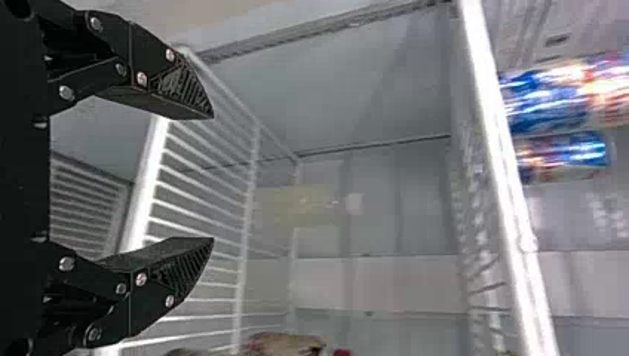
(1) Estimate the distance from the camera to the spot at pixel <579, 245>. (Unit: metres)
Solution: about 0.457 m
(2) If you stretched a string from the spot at pixel <579, 245> straight to the spot at pixel <565, 189>, how long would it be? (Unit: metres)
Solution: about 0.085 m
(3) How far away does the spot at pixel <598, 236> sit from the point where this was shot? (Unit: metres)
Solution: about 0.453 m
(4) Which is further into the scene, the spot at pixel <349, 203> or the spot at pixel <444, 202>?
Solution: the spot at pixel <444, 202>
